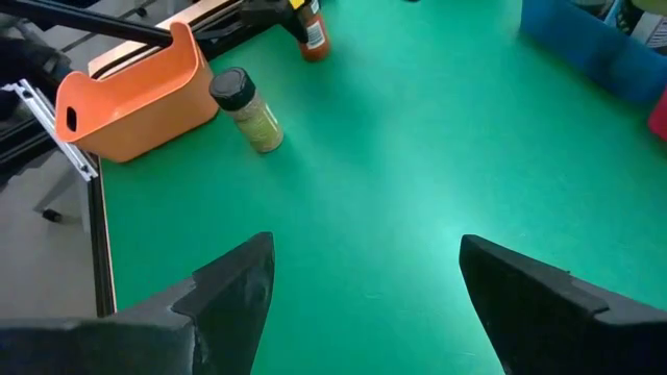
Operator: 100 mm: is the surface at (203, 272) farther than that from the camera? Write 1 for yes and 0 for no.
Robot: 0
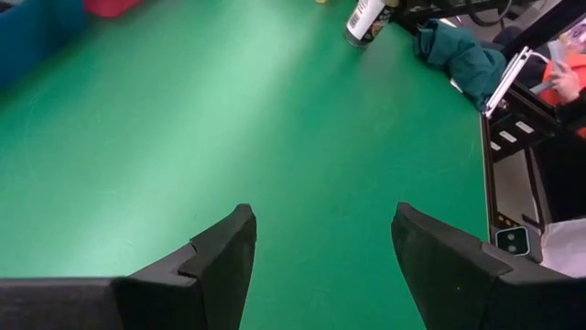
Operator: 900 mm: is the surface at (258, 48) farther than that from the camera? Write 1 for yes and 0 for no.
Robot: 0
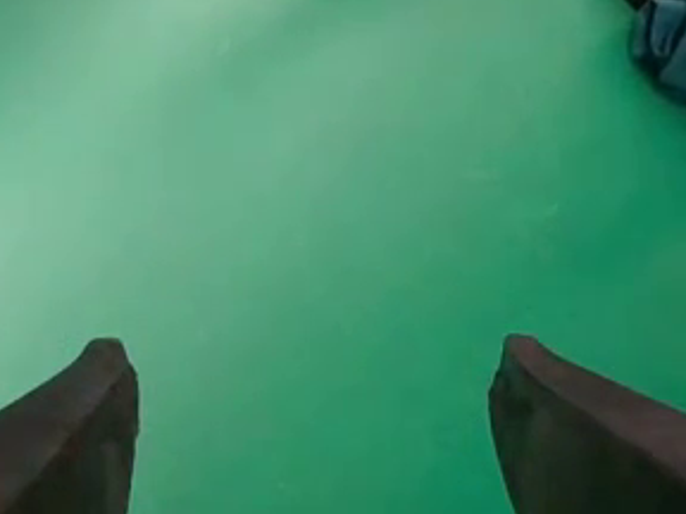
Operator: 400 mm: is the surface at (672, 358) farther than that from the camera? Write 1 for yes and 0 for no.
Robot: 1
